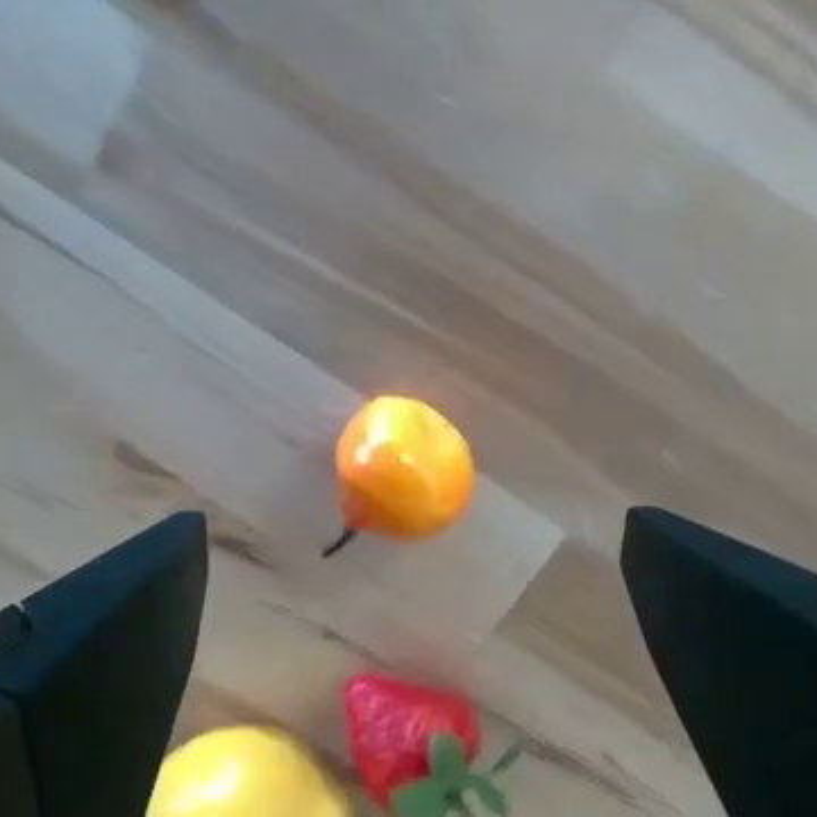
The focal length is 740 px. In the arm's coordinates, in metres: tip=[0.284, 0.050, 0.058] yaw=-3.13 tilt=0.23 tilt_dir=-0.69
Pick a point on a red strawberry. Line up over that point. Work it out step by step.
Red strawberry: at (414, 722)
Where the gripper would land: (454, 450)
Gap right in the image ≈ -0.008 m
Gap up in the image ≈ -0.065 m
Image right, in the arm's axes = (cos(yaw), sin(yaw)) = (cos(-3.13), sin(-3.13)) = (-1.000, -0.012)
Image up, in the arm's axes = (-sin(yaw), cos(yaw)) = (0.012, -1.000)
Move = gap right * image right + gap up * image up = -0.008 * (-1.000, -0.012) + (-0.065) * (0.012, -1.000) = (0.007, 0.065) m
New position = tip + move = (0.284, 0.050) + (0.007, 0.065) = (0.291, 0.115) m
Length of the move = sqrt(0.007^2 + 0.065^2) = 0.065 m
Already lined up (within 0.02 m)? 0.065 >= 0.02, so no
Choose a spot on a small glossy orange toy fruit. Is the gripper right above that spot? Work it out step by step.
Small glossy orange toy fruit: at (402, 452)
Where the gripper would land: (454, 450)
Gap right in the image ≈ -0.011 m
Gap up in the image ≈ 0.000 m
Image right, in the arm's axes = (cos(yaw), sin(yaw)) = (cos(-3.13), sin(-3.13)) = (-1.000, -0.012)
Image up, in the arm's axes = (-sin(yaw), cos(yaw)) = (0.012, -1.000)
Move = gap right * image right + gap up * image up = -0.011 * (-1.000, -0.012) + 0.000 * (0.012, -1.000) = (0.011, 0.000) m
New position = tip + move = (0.284, 0.050) + (0.011, 0.000) = (0.295, 0.050) m
Length of the move = sqrt(0.011^2 + 0.000^2) = 0.011 m
Lined up (within 0.02 m)? 0.011 < 0.02, so yes
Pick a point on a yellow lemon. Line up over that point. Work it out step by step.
Yellow lemon: at (241, 772)
Where the gripper would land: (454, 450)
Gap right in the image ≈ -0.047 m
Gap up in the image ≈ -0.077 m
Image right, in the arm's axes = (cos(yaw), sin(yaw)) = (cos(-3.13), sin(-3.13)) = (-1.000, -0.012)
Image up, in the arm's axes = (-sin(yaw), cos(yaw)) = (0.012, -1.000)
Move = gap right * image right + gap up * image up = -0.047 * (-1.000, -0.012) + (-0.077) * (0.012, -1.000) = (0.046, 0.078) m
New position = tip + move = (0.284, 0.050) + (0.046, 0.078) = (0.330, 0.128) m
Length of the move = sqrt(0.046^2 + 0.078^2) = 0.091 m
Already lined up (within 0.02 m)? 0.091 >= 0.02, so no
